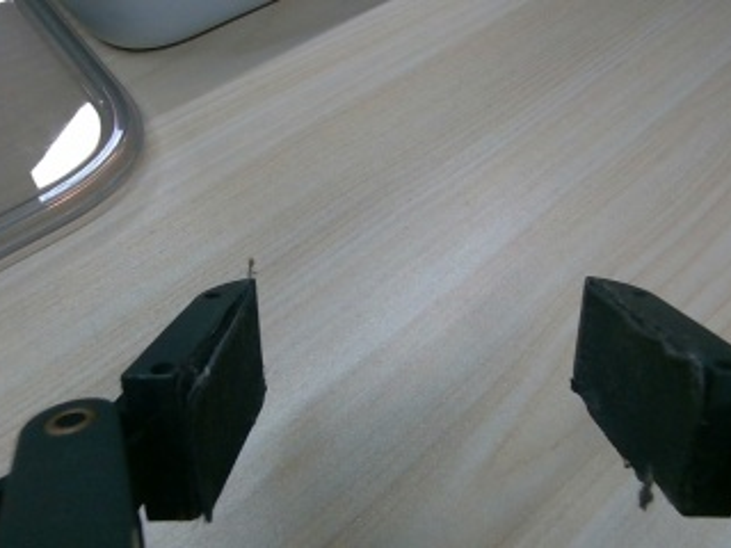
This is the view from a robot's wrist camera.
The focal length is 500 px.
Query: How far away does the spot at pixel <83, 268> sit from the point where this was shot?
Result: roughly 150 millimetres
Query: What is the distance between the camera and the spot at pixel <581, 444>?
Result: roughly 123 millimetres
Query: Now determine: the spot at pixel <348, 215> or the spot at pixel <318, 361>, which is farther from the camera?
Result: the spot at pixel <348, 215>
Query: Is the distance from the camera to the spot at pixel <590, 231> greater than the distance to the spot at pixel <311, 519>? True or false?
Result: true
